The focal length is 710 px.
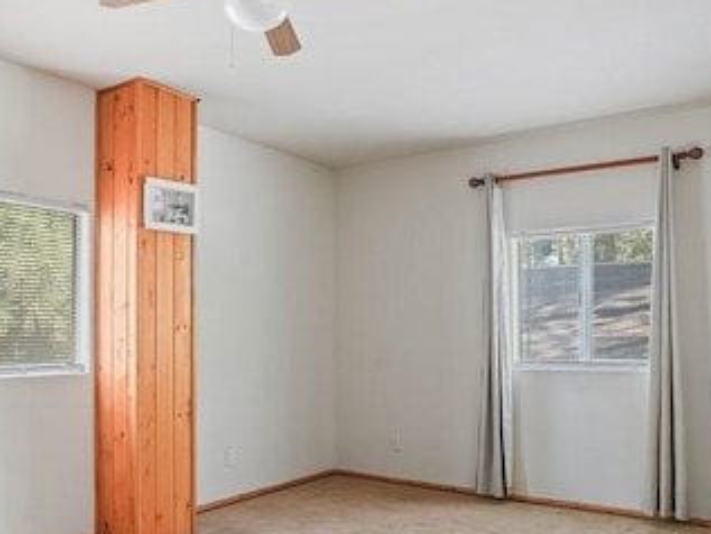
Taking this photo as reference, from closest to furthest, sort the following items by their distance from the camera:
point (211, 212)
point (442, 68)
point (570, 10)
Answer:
point (570, 10) → point (442, 68) → point (211, 212)

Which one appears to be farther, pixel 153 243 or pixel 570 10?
pixel 153 243

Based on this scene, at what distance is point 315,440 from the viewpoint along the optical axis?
18.6ft

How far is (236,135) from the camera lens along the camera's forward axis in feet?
16.8

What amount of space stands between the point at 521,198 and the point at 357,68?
6.08 feet

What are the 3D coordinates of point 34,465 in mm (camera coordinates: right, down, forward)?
(-1706, 1052, 3565)

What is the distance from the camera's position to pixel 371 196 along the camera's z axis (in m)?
5.88

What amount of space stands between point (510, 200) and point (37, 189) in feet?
10.4

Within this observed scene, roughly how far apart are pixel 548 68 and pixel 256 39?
1546 millimetres

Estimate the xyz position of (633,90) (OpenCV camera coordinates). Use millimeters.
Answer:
(1573, -982, 4287)

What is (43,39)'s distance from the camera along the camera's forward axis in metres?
3.37

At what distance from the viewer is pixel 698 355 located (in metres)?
4.45

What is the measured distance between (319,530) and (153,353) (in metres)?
1.45

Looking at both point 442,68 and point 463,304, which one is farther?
point 463,304

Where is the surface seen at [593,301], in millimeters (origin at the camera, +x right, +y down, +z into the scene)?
(1593, 252, 4887)

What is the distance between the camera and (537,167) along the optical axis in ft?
16.8

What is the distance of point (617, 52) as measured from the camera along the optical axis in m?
3.71

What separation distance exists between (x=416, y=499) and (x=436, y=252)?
6.09 ft

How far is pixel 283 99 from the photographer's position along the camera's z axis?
431 centimetres

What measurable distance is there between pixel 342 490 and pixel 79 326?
94.0 inches

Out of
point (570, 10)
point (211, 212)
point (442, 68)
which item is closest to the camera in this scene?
point (570, 10)

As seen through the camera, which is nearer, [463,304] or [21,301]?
[21,301]

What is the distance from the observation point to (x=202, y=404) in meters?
4.68
